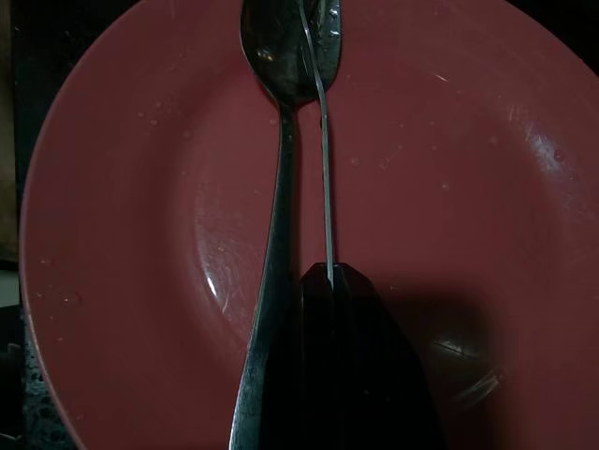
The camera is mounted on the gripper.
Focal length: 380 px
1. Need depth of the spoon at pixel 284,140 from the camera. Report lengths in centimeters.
12.8 centimeters
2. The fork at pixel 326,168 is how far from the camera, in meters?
0.125 meters
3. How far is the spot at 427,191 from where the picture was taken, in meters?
0.131 meters
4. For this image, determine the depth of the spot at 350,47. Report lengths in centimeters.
13.3 centimeters
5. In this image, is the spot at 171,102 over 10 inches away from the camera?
no
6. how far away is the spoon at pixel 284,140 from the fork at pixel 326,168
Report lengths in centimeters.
1.7 centimeters
